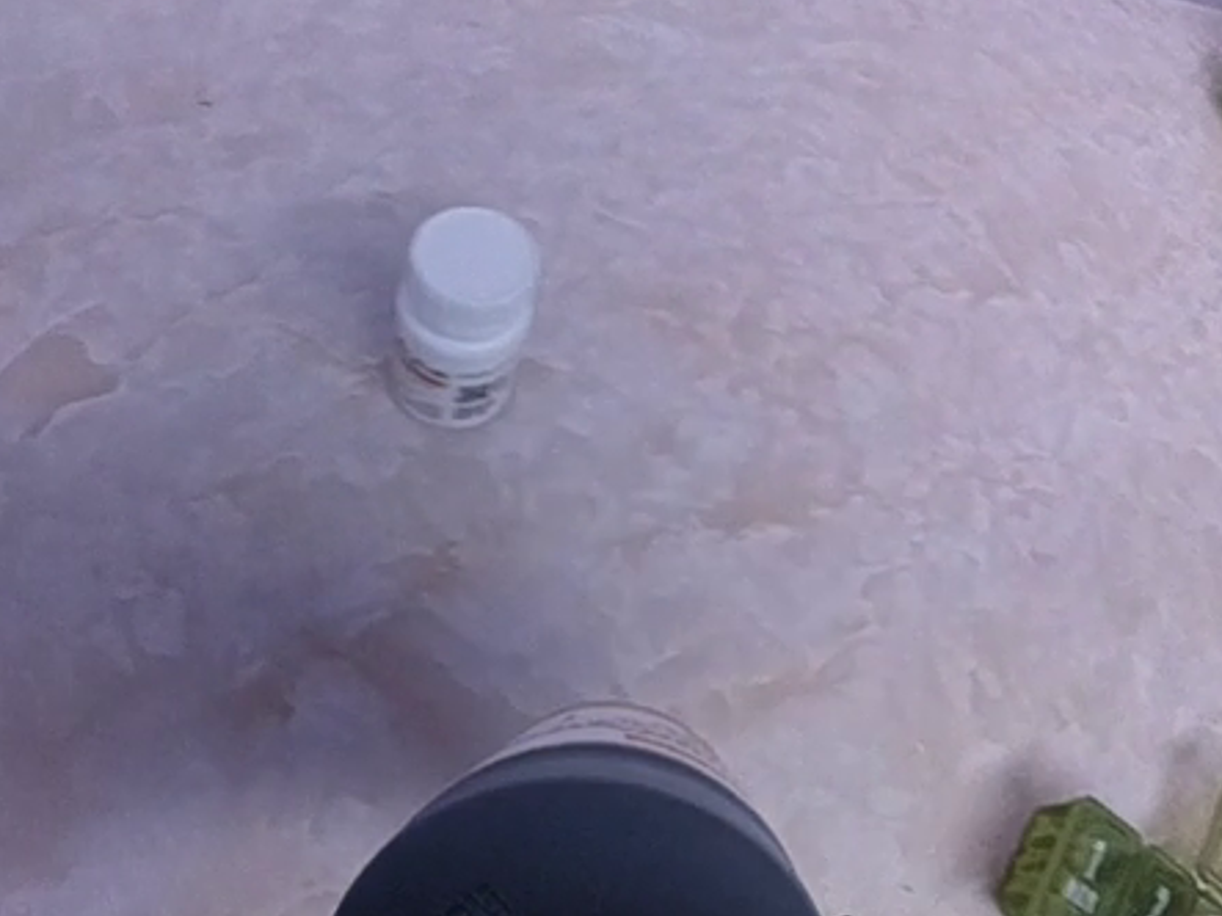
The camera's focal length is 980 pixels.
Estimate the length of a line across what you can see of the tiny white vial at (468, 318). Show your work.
Physical size: about 3.2 cm
Opposite edges: (398, 301), (527, 333)
Size in the image = sqrt((527 - 398)^2 + (333 - 301)^2) = 133 px
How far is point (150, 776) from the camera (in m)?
0.212
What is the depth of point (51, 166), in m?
0.270
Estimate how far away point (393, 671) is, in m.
0.235
